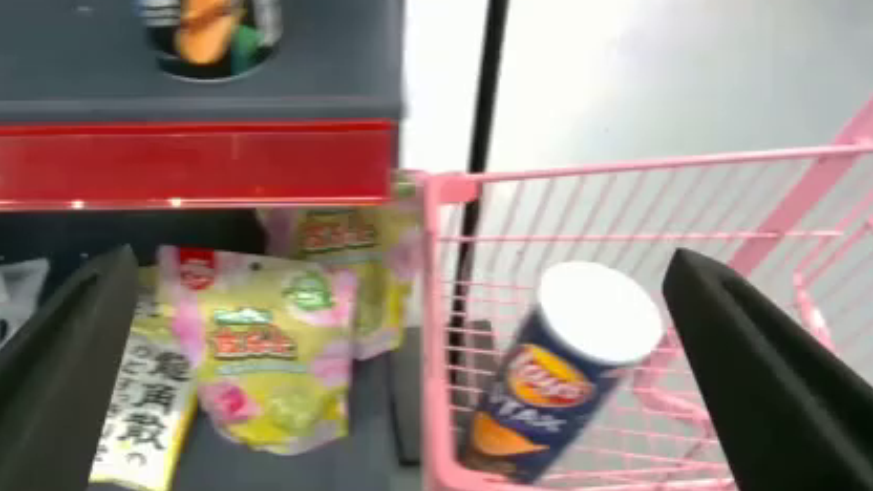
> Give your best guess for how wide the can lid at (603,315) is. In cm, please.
7.0 cm
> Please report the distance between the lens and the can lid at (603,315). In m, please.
0.396 m
